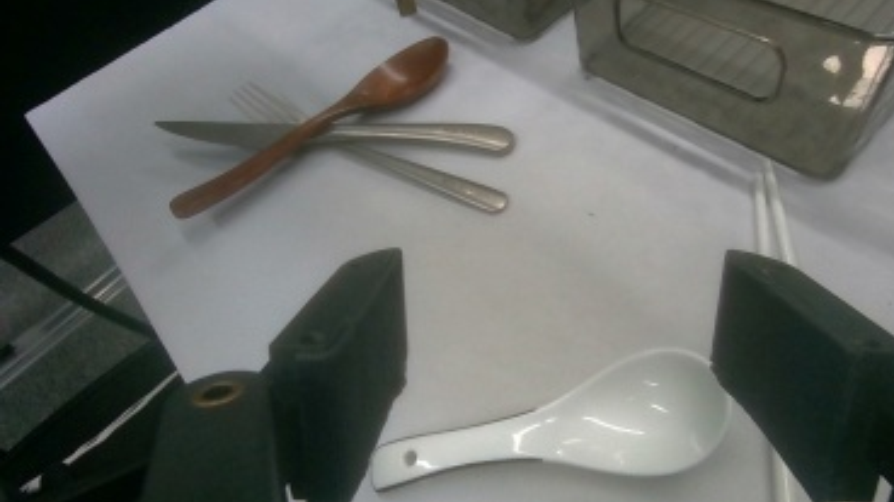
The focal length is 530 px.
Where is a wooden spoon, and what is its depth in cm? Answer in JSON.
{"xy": [400, 81], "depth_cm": 31.2}
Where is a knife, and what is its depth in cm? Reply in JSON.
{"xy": [250, 134], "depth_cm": 31.7}
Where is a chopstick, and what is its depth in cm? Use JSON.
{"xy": [769, 192], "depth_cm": 23.7}
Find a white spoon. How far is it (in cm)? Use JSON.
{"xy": [635, 423], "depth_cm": 18.7}
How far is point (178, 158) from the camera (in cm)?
33.5
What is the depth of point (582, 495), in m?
0.188
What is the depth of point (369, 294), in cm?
8.2
